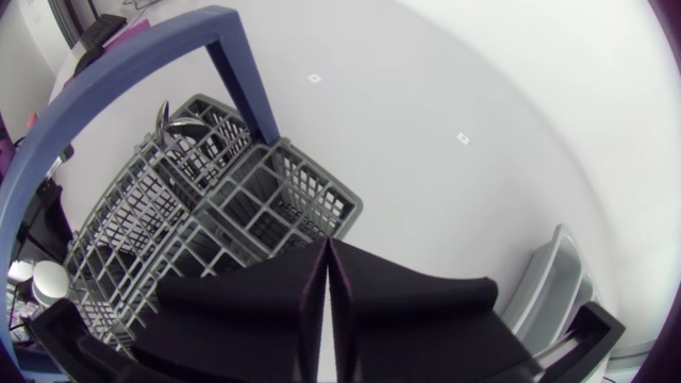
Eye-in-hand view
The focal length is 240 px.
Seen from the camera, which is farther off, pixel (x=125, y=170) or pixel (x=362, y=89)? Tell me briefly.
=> Pixel (x=362, y=89) is farther.
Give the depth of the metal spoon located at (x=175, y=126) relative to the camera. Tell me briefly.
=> About 0.137 meters.
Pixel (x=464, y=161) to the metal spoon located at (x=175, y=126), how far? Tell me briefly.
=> I'd say 0.327 meters.
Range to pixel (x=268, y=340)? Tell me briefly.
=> Roughly 0.040 meters from the viewpoint.
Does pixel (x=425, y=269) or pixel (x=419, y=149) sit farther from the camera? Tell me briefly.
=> pixel (x=419, y=149)
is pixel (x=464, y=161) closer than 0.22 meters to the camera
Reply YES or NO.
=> NO
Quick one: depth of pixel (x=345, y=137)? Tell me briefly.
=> The depth is 0.292 meters.
